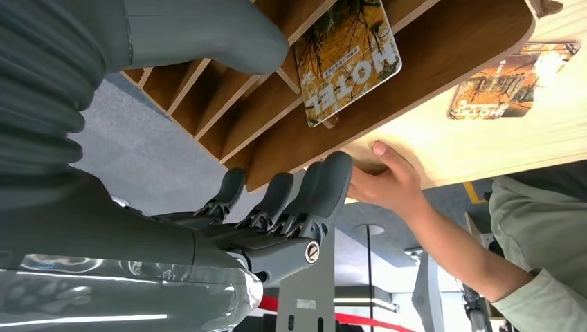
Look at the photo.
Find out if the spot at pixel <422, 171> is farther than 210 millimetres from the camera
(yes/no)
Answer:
yes
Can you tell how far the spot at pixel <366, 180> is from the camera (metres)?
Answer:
0.424 metres
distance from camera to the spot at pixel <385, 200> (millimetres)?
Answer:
441 millimetres
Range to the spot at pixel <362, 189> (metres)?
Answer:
0.425 metres
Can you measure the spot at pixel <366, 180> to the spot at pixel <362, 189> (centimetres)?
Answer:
1.4 centimetres
